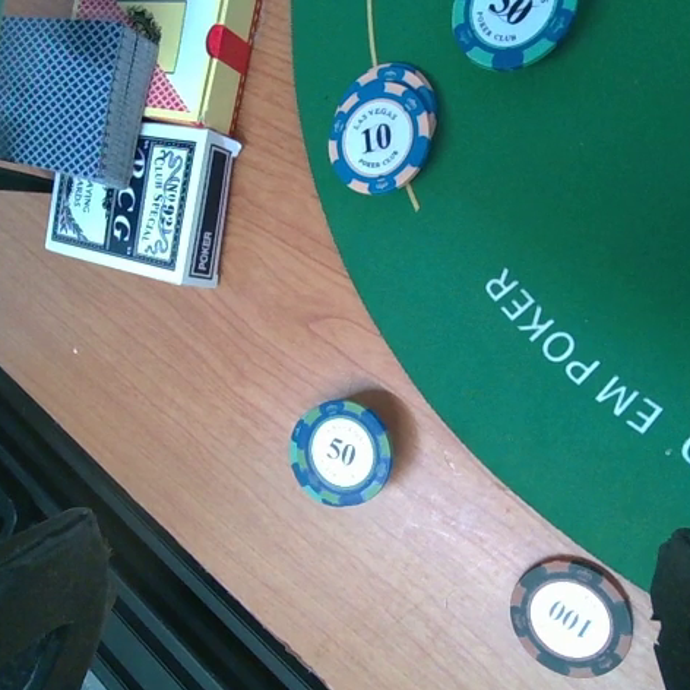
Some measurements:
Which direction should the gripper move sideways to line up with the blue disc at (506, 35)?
right
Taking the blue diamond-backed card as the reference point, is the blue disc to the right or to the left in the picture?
right
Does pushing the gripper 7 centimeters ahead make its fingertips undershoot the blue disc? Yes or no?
yes
